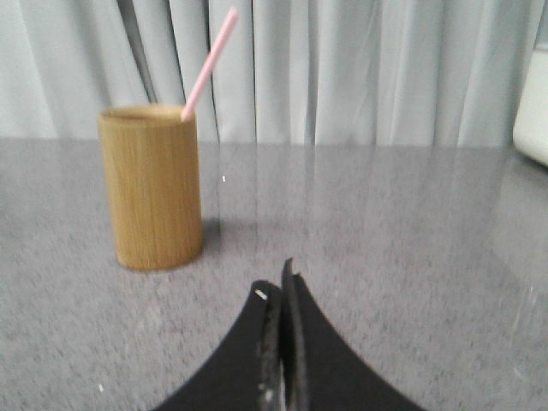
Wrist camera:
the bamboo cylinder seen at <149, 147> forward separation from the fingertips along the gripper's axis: 23.2 centimetres
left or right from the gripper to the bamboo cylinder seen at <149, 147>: left
